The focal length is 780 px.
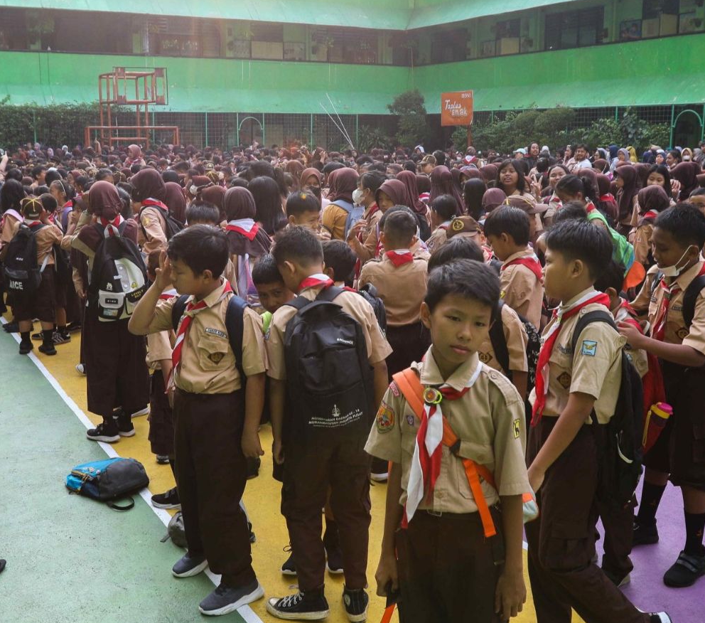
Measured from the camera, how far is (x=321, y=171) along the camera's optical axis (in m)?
12.6

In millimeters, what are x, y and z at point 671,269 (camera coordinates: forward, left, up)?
(3549, -1443, 188)

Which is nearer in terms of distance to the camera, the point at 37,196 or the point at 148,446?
the point at 148,446

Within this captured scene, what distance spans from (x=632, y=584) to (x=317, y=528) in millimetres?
1569

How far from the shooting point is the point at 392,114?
31.6 meters

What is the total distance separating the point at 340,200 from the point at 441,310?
14.1 feet

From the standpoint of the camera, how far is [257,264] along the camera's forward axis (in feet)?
12.0

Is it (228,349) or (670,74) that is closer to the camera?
(228,349)

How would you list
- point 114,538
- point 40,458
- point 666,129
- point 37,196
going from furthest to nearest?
point 666,129 > point 37,196 > point 40,458 > point 114,538

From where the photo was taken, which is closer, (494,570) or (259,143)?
(494,570)

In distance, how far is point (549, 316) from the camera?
5.19 meters

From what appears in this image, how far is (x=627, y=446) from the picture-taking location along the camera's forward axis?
2.88 meters

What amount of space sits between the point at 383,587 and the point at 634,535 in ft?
7.14

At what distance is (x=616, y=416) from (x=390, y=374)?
7.21 ft

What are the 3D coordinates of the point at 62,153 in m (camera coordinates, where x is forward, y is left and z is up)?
(20.39, 7.70, 4.20)

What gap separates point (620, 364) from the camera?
2855 millimetres

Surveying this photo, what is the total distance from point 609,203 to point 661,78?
55.0 ft

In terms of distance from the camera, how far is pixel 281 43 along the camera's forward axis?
1208 inches

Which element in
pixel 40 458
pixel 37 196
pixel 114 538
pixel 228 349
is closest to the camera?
pixel 228 349

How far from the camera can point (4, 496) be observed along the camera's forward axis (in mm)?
4621

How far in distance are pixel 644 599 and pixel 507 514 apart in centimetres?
169

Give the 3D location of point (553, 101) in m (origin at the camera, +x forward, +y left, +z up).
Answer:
(25.41, -6.55, 6.84)

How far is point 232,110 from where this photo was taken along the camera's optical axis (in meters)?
28.1
